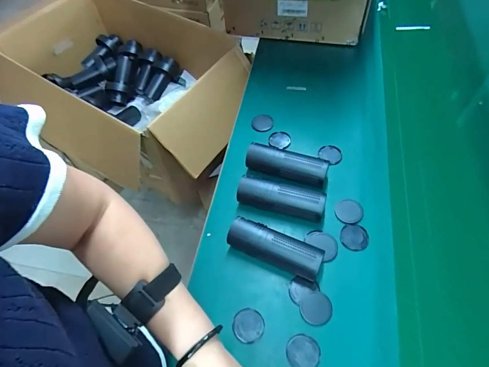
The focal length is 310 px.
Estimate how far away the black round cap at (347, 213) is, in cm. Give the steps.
Edge pixels: (334, 211), (363, 211)
Real size ≈ 5.6 cm
Size in pixels = 363 - 334 = 29 px
Depth = focal length * real size / size in pixels = 310 * 5.6 / 29 = 59.9 cm
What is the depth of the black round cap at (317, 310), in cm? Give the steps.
Edge pixels: (315, 291), (315, 326)
Real size ≈ 5.7 cm
Size in pixels = 326 - 291 = 35 px
Depth = focal length * real size / size in pixels = 310 * 5.7 / 35 = 50.5 cm
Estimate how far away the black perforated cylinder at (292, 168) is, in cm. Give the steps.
Edge pixels: (245, 154), (326, 175)
Real size ≈ 17.0 cm
Size in pixels = sqrt((326 - 245)^2 + (175 - 154)^2) = 84 px
Depth = focal length * real size / size in pixels = 310 * 17.0 / 84 = 62.7 cm
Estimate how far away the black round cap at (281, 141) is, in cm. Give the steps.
Edge pixels: (268, 140), (291, 140)
Real size ≈ 5.2 cm
Size in pixels = 291 - 268 = 23 px
Depth = focal length * real size / size in pixels = 310 * 5.2 / 23 = 70.1 cm
